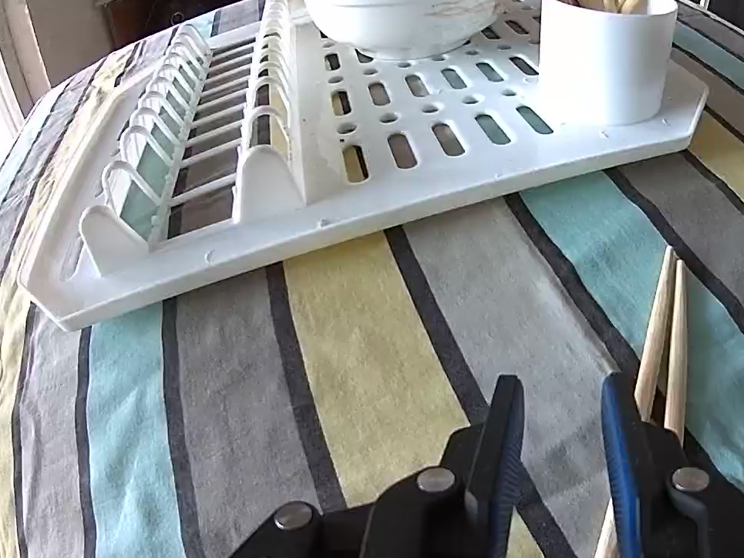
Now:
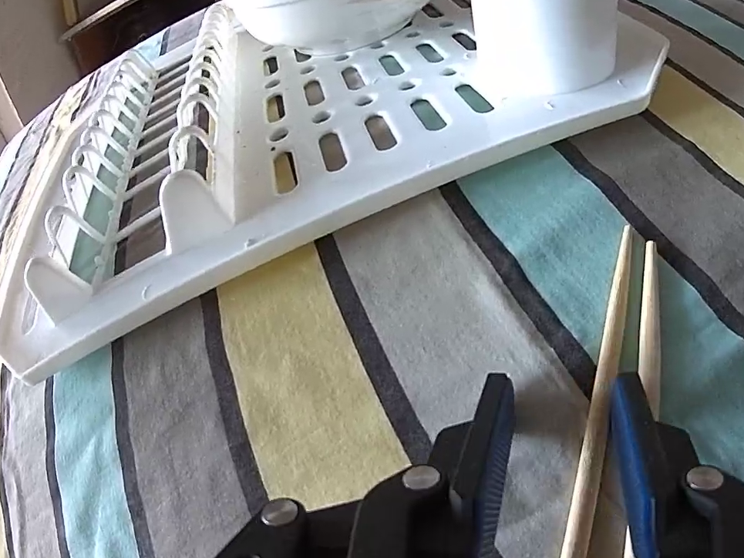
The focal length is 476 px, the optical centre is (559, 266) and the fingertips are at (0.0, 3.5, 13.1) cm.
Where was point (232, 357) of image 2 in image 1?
[299, 326]
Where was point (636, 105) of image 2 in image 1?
[678, 144]
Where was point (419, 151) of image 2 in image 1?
[486, 161]
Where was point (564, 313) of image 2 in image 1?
[614, 315]
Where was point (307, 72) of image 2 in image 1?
[370, 73]
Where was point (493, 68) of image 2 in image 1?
[554, 95]
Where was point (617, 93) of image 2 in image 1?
[663, 131]
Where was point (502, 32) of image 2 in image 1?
[567, 65]
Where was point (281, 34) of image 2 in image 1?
[354, 33]
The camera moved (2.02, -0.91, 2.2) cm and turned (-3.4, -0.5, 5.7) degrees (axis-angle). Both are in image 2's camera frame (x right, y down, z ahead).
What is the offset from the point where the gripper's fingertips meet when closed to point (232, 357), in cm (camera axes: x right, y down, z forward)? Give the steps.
In image 1: (299, 326)
Lens distortion: too large to triangulate
Depth: about 12.8 cm
Right of the camera: about -10.8 cm
Down from the camera: about 3.0 cm
Offset = (right, down, depth) - fingertips = (-10.8, 3.0, 12.8) - (0.0, 3.5, 13.1) = (-10.8, -0.5, -0.3) cm
Would the fingertips close on that exact spot? no
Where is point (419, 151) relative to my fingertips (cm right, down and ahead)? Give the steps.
In image 1: (486, 161)
Lens distortion: too large to triangulate
Depth: about 17.8 cm
Right of the camera: about -5.5 cm
Down from the camera: about -4.5 cm
Offset = (right, down, depth) - fingertips = (-5.5, -4.5, 17.8) - (0.0, 3.5, 13.1) = (-5.5, -8.0, 4.7) cm
Would the fingertips close on that exact spot? no
